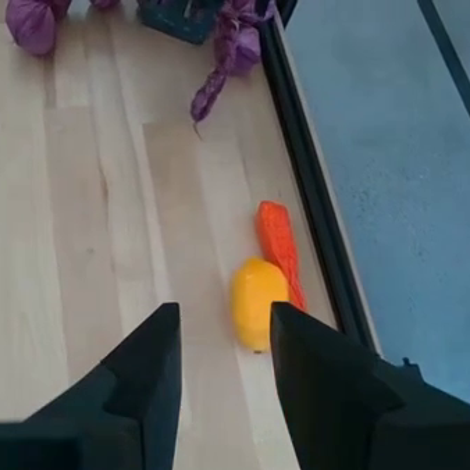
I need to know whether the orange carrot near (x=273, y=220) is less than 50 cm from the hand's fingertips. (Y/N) Y
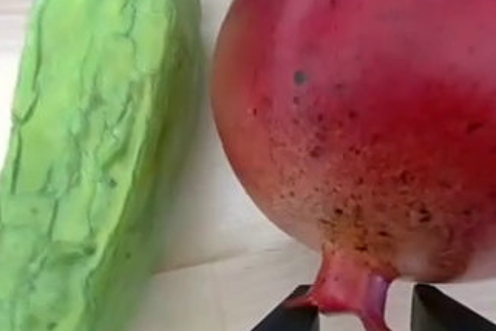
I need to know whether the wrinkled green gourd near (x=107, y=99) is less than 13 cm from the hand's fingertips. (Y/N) Y
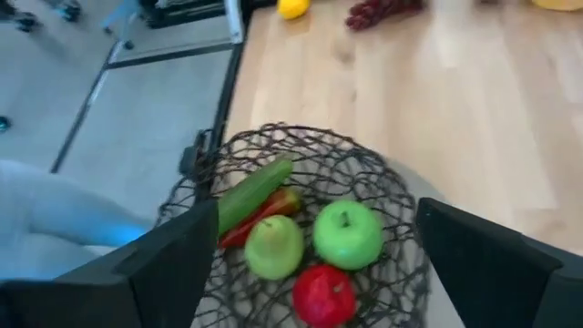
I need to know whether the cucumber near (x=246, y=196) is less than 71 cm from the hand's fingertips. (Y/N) Y
